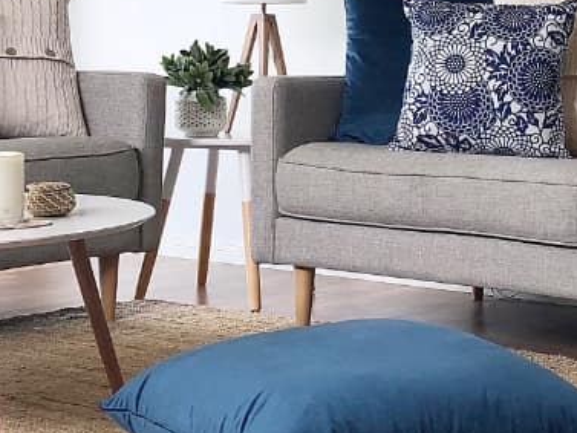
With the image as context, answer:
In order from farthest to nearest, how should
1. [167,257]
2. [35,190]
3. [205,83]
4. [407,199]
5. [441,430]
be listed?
[167,257] > [205,83] > [407,199] > [35,190] > [441,430]

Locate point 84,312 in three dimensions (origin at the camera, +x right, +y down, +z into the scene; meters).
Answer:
(-0.53, 0.25, 4.03)

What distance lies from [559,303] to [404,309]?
493mm

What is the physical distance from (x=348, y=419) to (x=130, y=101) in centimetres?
216

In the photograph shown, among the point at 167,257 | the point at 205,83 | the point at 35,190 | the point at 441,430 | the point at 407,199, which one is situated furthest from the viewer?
the point at 167,257

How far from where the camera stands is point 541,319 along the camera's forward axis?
4232mm

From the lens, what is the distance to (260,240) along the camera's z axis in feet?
12.9

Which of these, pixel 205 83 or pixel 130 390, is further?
pixel 205 83

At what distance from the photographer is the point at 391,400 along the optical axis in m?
2.13

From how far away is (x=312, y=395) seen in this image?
211 centimetres

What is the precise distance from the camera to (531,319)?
422cm

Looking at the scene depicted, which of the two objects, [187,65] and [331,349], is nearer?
[331,349]

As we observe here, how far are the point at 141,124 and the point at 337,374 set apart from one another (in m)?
2.01

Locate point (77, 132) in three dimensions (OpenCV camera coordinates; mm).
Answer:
(-554, -220, 4098)

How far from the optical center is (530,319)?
4221mm

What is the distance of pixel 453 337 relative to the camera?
2.43 meters

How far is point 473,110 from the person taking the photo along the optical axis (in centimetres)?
370

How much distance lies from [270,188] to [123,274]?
1130 millimetres

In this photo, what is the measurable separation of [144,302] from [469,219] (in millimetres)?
1143

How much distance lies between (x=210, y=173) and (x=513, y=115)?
1.20 meters

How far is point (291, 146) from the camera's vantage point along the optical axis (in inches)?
155

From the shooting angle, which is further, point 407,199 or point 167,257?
point 167,257

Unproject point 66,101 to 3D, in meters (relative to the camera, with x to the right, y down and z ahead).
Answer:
(-0.58, -0.30, 4.12)
